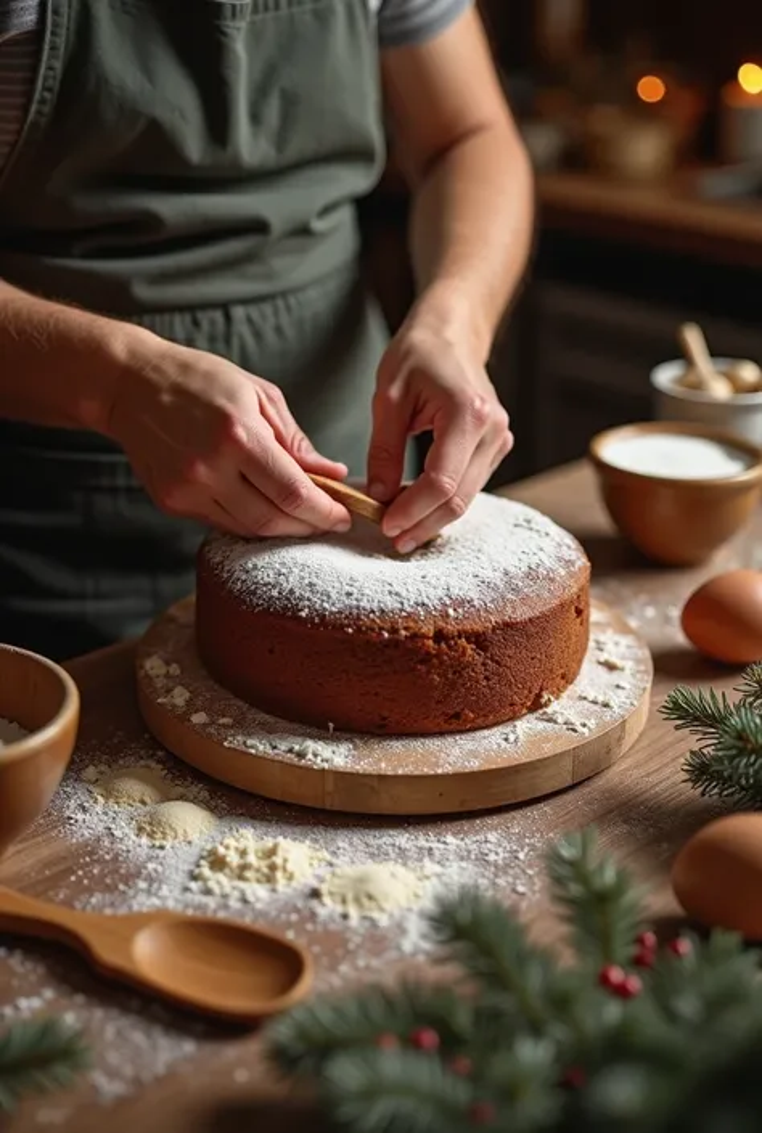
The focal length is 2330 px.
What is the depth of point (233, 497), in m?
1.338
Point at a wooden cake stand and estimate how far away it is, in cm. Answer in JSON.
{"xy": [383, 757], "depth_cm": 126.9}
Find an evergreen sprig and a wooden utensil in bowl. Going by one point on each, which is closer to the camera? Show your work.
Evergreen sprig: at (595, 900), depth ≈ 105.2 cm
Wooden utensil in bowl: at (701, 365), depth ≈ 172.8 cm
Compare the depths: 105.2 < 172.8
Closer to the camera: evergreen sprig
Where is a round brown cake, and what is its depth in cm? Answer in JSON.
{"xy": [399, 624], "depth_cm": 127.6}
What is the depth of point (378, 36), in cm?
168.1
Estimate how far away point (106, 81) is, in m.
1.463
